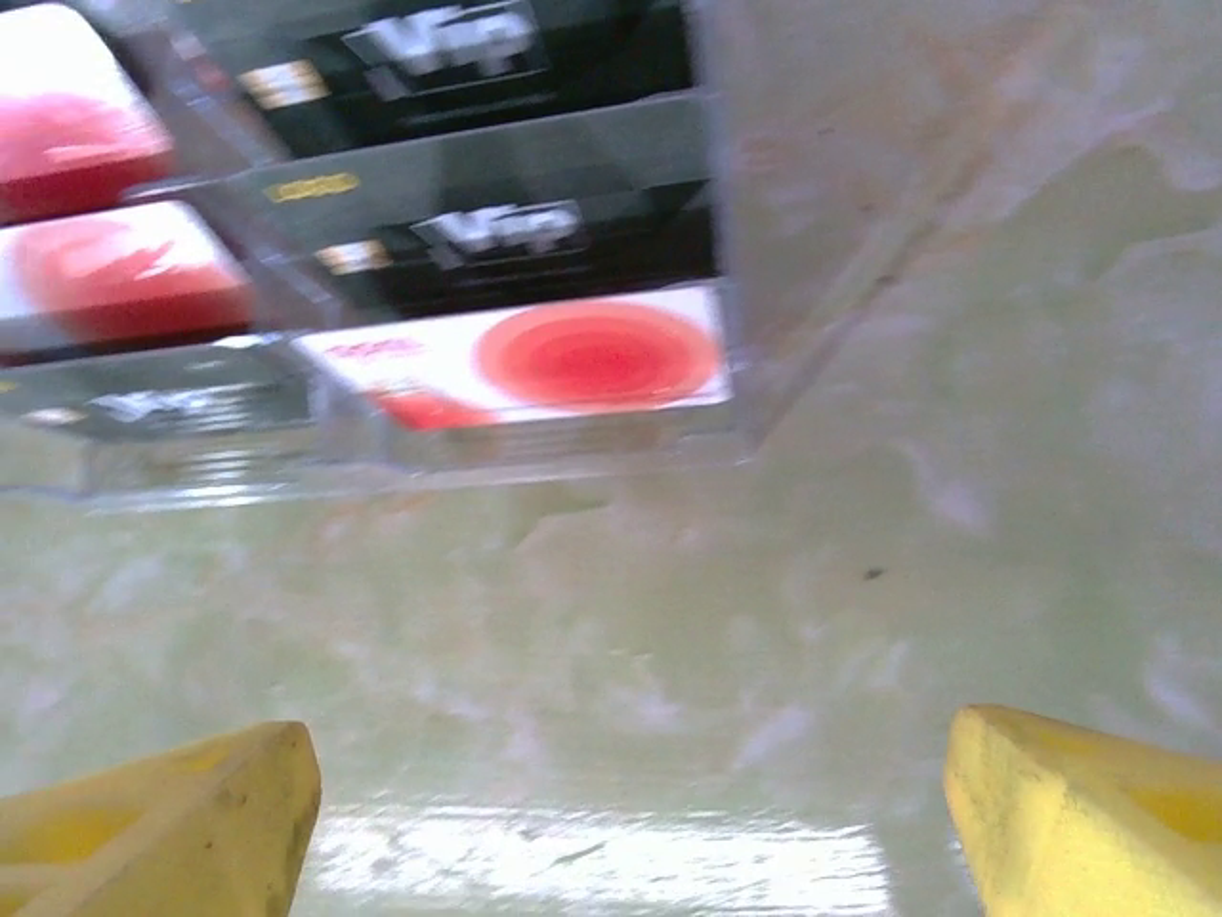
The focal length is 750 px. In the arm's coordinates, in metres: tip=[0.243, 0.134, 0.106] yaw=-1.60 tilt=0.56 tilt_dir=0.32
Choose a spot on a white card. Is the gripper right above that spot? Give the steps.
White card: at (573, 358)
Spot straight below the gripper: (710, 636)
Error right in the image ≈ -0.024 m
Error up in the image ≈ 0.064 m
Image right, in the arm's axes = (cos(yaw), sin(yaw)) = (cos(-1.60), sin(-1.60)) = (-0.029, -1.000)
Image up, in the arm's axes = (-sin(yaw), cos(yaw)) = (1.000, -0.029)
Move = error right · image right + error up · image up = -0.024 · (-0.029, -1.000) + 0.064 · (1.000, -0.029) = (0.065, 0.022) m
Target = tip + move = (0.243, 0.134) + (0.065, 0.022) = (0.308, 0.156) m
Distance to move = √(0.065² + 0.022²) = 0.069 m
Lined up (within 0.02 m)? 0.069 ≥ 0.02, so no
